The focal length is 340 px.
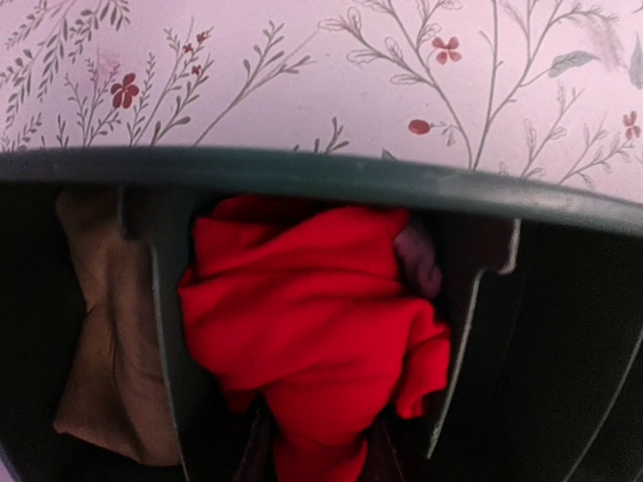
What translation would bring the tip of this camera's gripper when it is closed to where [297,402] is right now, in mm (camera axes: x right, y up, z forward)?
(-5, 14, -22)

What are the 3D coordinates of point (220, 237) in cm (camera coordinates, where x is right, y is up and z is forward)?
(-2.2, 0.0, 7.3)

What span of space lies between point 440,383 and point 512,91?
11.1cm

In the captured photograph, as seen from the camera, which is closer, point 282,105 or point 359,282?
point 359,282

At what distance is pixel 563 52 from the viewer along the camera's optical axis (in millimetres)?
106

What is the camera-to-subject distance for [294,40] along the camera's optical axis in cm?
11.1

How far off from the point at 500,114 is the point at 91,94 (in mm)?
168

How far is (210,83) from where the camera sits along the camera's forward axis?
0.115 meters

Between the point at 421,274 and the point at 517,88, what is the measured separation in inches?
3.74

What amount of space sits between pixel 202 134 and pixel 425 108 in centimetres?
8.3

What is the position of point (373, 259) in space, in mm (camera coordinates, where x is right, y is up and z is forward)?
(12, -5, 72)

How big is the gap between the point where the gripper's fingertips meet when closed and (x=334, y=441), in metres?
0.019

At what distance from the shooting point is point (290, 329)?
69 mm

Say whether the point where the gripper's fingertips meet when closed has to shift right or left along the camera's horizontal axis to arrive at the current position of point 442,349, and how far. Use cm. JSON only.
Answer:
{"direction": "right", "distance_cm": 2.6}

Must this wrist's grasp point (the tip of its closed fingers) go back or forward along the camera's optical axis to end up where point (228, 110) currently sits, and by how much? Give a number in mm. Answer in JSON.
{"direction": "forward", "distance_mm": 24}

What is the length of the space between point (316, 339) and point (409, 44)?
0.349ft

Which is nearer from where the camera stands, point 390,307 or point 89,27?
point 390,307

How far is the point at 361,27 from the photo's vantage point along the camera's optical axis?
0.109 m

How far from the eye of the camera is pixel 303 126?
0.388ft

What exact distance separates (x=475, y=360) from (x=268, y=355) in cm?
9.8

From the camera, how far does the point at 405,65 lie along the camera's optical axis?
0.112 metres

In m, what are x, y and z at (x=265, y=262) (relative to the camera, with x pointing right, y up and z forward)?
(-0.011, -0.006, 0.071)

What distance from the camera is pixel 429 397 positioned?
0.072m

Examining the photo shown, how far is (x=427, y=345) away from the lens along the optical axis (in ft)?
0.224

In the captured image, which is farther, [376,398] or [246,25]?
[246,25]
